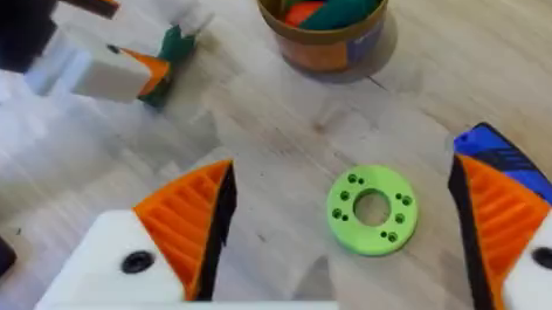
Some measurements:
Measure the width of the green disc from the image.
8.8 cm.
